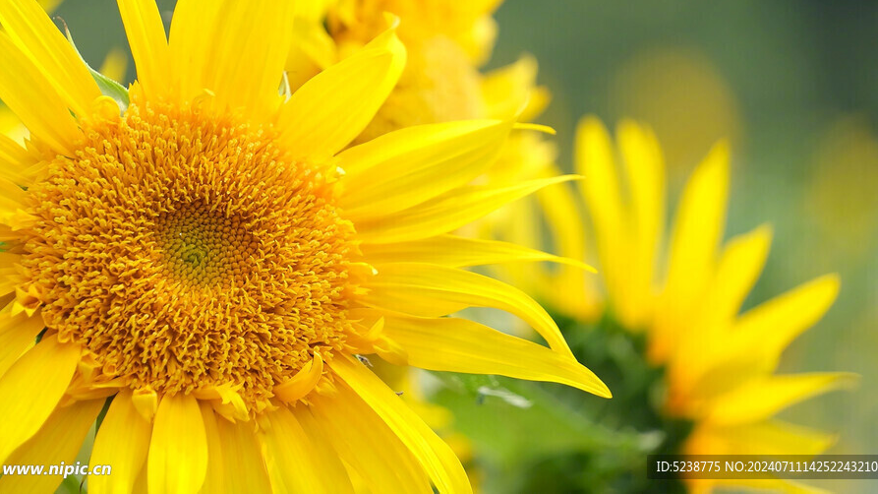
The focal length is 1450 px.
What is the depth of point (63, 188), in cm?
41.8
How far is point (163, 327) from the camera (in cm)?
42.4
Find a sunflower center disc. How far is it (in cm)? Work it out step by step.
Location: (187, 253)
Endpoints: (29, 202), (347, 304)
Size in the image = sqrt((347 - 29)^2 + (304 - 202)^2) = 334 px
Real size ≈ 9.9 cm
Depth = focal length * real size / size in the image = 1450 * 9.9 / 334 = 43.0 cm
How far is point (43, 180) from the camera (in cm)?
41.9
